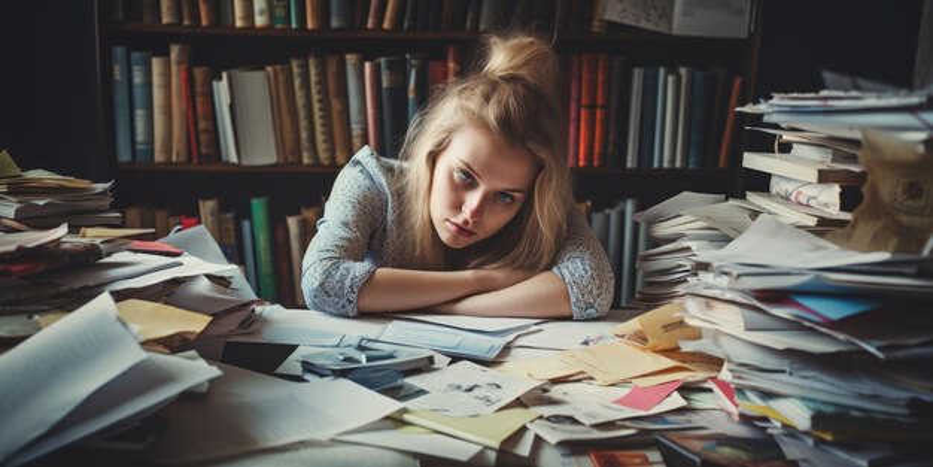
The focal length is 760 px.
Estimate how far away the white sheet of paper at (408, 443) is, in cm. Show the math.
Edges: (347, 433), (476, 455)
Actual span: about 12.8 cm
Apparent span = sqrt((476 - 347)^2 + (455 - 433)^2) = 131 px
Depth = focal length * actual span / apparent span = 760 * 12.8 / 131 = 74.3 cm
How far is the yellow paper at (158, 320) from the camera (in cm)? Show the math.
Edges: (116, 307), (209, 323)
Actual span: about 10.9 cm
Apparent span = sqrt((209 - 116)^2 + (323 - 307)^2) = 94 px
Depth = focal length * actual span / apparent span = 760 * 10.9 / 94 = 88.1 cm
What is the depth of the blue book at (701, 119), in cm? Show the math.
Edges: (705, 71), (697, 168)
Actual span: about 29.5 cm
Apparent span = sqrt((705 - 697)^2 + (168 - 71)^2) = 97 px
Depth = focal length * actual span / apparent span = 760 * 29.5 / 97 = 231.1 cm
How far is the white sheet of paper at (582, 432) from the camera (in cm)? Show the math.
Edges: (531, 430), (637, 430)
Actual span: about 11.0 cm
Apparent span = 637 - 531 = 106 px
Depth = focal length * actual span / apparent span = 760 * 11.0 / 106 = 78.9 cm
